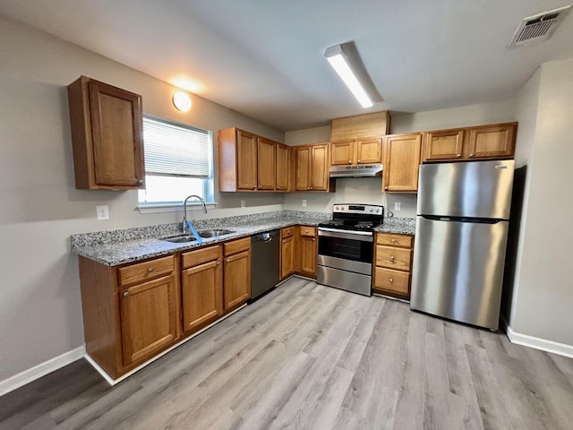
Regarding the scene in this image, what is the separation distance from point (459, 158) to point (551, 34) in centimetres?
135

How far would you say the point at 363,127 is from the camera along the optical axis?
349 cm

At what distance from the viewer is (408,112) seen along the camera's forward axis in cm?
337

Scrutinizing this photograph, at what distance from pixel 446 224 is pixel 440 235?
13 cm

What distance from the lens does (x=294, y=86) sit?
2574 mm

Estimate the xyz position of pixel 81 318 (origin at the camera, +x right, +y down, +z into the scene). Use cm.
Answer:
(-175, 88, 201)

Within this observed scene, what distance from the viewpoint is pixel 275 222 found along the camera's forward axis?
372 cm

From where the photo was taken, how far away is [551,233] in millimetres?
2123

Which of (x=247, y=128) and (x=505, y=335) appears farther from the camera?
(x=247, y=128)

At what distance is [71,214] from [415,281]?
3.49 m

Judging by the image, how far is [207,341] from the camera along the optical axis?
2.23 m

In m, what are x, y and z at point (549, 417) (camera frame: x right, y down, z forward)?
(1.69, 1.30, 1.51)

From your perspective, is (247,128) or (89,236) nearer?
(89,236)

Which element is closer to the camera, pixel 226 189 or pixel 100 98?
pixel 100 98

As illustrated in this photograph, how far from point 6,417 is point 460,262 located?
12.6ft

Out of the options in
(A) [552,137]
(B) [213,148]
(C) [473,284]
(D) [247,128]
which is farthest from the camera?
(D) [247,128]

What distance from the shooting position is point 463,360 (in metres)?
2.02

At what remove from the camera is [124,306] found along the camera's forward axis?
1.70 meters

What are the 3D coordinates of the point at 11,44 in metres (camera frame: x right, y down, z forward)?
(-1.87, -1.16, 1.60)

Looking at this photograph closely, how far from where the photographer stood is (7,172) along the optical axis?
1.62 meters

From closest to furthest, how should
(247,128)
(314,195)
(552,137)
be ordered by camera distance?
(552,137)
(247,128)
(314,195)

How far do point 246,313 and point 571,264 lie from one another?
3141 mm

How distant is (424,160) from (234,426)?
3.32 metres
